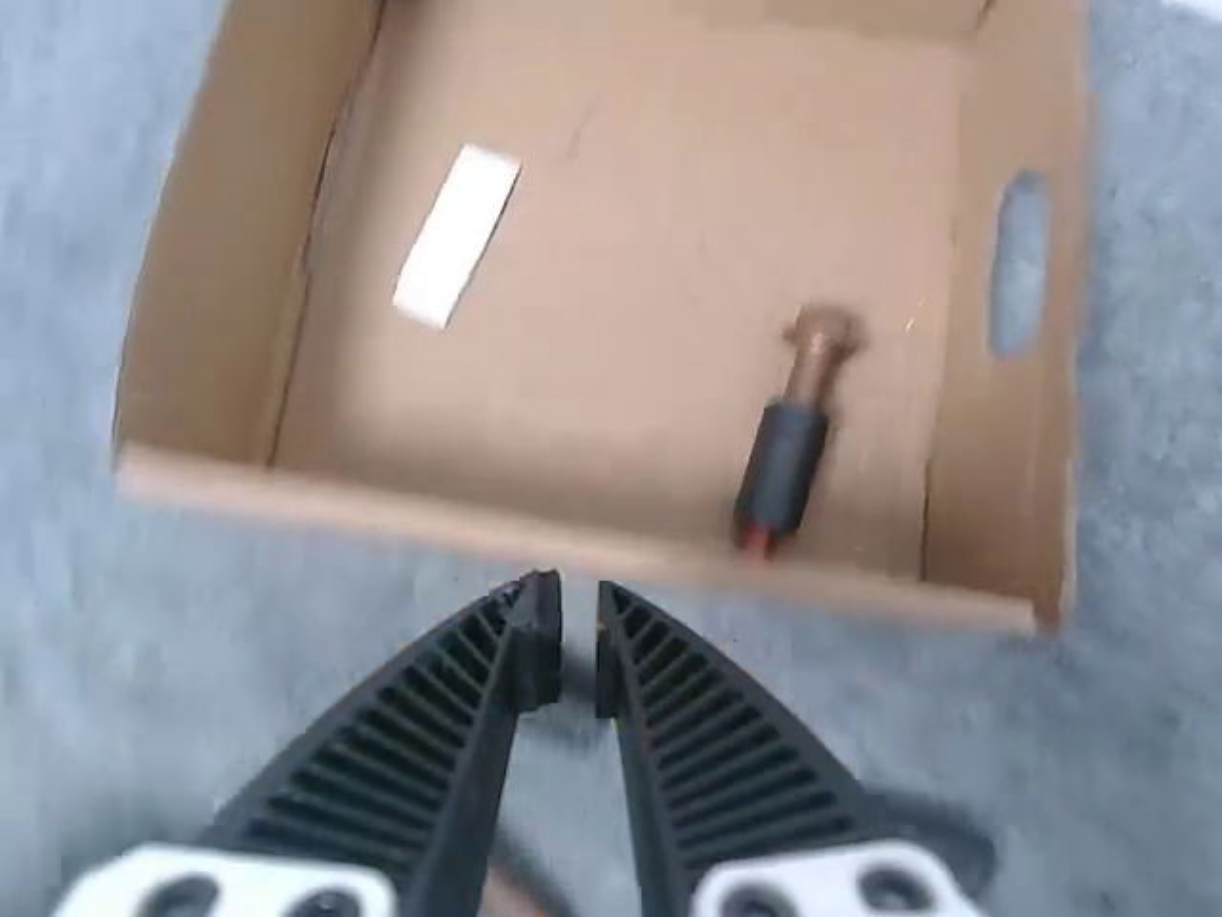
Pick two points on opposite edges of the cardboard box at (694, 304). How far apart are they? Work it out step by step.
Real span ≈ 20.0 cm
Opposite edges: (139, 284), (1078, 318)
Span in pixels = sqrt((1078 - 139)^2 + (318 - 284)^2) = 940 px
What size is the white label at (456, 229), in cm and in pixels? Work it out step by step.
Real span ≈ 5.6 cm
Opposite edges: (413, 320), (494, 154)
Span in pixels = sqrt((494 - 413)^2 + (320 - 154)^2) = 185 px
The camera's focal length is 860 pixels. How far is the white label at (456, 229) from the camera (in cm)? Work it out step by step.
Depth = focal length * real span / span in pixels = 860 * 5.6 / 185 = 26.0 cm
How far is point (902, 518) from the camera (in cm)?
23.7
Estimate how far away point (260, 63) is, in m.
0.208
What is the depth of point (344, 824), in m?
0.082
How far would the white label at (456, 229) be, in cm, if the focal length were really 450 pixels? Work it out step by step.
Depth = focal length * real span / span in pixels = 450 * 5.6 / 185 = 13.6 cm
